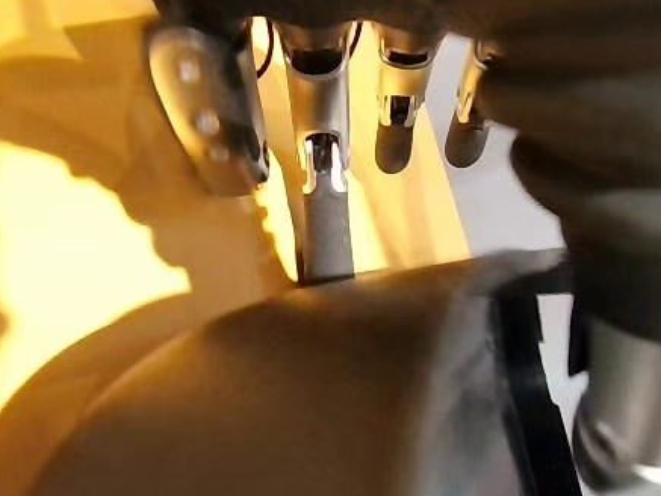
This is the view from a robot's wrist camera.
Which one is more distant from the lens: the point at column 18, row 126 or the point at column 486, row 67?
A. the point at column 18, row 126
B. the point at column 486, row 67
A
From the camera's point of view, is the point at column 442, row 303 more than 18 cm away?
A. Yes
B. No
B
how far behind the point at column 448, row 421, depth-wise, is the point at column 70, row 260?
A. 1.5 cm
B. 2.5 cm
B
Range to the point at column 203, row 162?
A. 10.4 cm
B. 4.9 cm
A
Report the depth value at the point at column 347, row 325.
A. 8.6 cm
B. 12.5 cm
A
